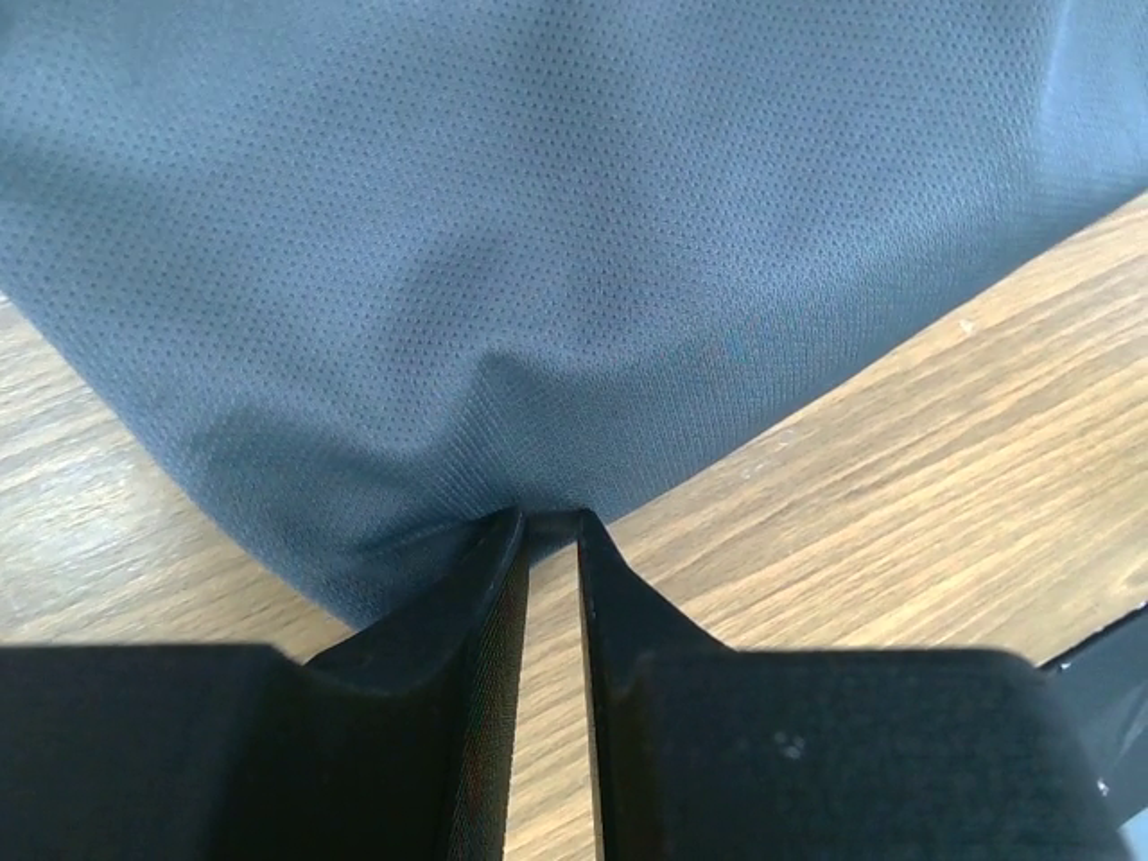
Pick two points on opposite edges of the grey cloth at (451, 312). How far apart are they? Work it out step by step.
Real size ≈ 16.2 cm
Edge pixels: (26, 312), (942, 312)
Size in the image = 942 - 26 = 916 px
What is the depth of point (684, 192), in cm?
11.5
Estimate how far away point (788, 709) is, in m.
0.03
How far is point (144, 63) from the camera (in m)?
0.09
